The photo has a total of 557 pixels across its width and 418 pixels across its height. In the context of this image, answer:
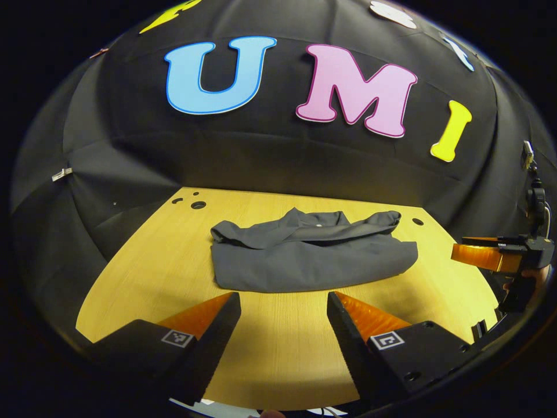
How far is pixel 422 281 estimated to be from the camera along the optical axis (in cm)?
33.0

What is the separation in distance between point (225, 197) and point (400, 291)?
0.627 m

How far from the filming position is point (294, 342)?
225 millimetres

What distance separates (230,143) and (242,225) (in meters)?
0.290

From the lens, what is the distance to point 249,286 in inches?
12.27

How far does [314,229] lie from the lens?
19.12 inches

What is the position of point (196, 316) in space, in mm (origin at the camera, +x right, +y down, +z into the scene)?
(-59, 85, 102)

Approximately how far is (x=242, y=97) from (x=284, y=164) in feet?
0.913

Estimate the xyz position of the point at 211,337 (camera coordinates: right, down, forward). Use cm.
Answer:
(-4.1, 8.6, 8.0)

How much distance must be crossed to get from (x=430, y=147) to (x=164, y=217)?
0.965m

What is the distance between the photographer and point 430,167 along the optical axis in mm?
529

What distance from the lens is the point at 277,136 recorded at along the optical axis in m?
0.518

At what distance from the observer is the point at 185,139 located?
0.516 meters

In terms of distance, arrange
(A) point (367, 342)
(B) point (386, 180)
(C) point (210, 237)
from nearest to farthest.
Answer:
(A) point (367, 342), (C) point (210, 237), (B) point (386, 180)

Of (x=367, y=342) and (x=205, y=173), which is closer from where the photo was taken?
(x=367, y=342)

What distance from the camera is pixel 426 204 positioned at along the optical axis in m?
0.656

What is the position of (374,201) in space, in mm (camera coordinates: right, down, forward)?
(384, -35, 675)

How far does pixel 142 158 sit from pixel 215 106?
366mm

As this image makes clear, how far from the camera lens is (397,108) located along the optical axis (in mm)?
408

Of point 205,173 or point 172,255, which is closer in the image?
point 172,255

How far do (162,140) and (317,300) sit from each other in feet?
2.244

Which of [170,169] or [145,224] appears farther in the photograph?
[170,169]

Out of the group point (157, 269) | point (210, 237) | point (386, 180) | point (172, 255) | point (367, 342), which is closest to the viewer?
point (367, 342)
